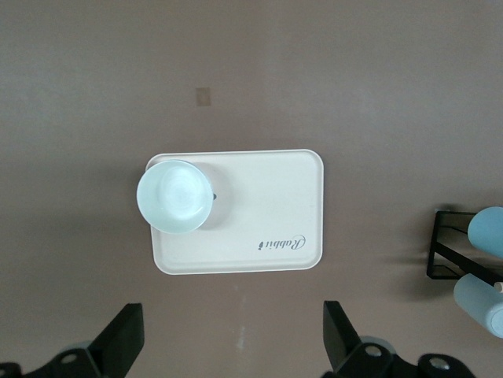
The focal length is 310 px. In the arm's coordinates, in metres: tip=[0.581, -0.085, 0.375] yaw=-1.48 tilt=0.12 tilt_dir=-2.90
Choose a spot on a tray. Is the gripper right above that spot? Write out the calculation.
Tray: at (267, 205)
Going straight down, the gripper lands at: (244, 184)
Error right in the image ≈ 0.040 m
Error up in the image ≈ -0.041 m
Image right, in the arm's axes = (cos(yaw), sin(yaw)) = (cos(-1.48), sin(-1.48)) = (0.091, -0.996)
Image up, in the arm's axes = (-sin(yaw), cos(yaw)) = (0.996, 0.091)
Move = error right × image right + error up × image up = 0.040 × (0.091, -0.996) + (-0.041) × (0.996, 0.091) = (-0.037, -0.044) m
Target = tip + move = (0.581, -0.085) + (-0.037, -0.044) = (0.544, -0.129) m
Length of the move = √((-0.037)² + (-0.044)²) = 0.057 m
Lined up (within 0.02 m)? 0.057 ≥ 0.02, so no
